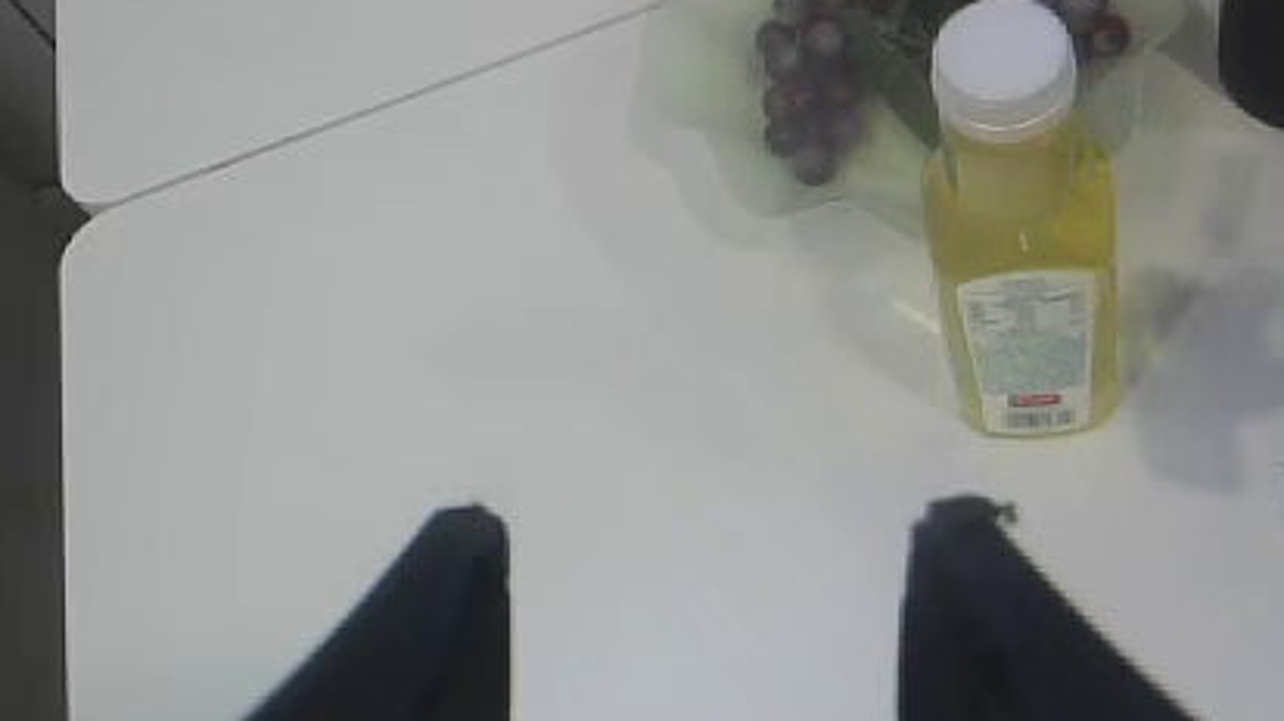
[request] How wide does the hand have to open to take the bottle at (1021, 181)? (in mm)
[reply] 57
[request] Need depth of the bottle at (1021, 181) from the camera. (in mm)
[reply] 453
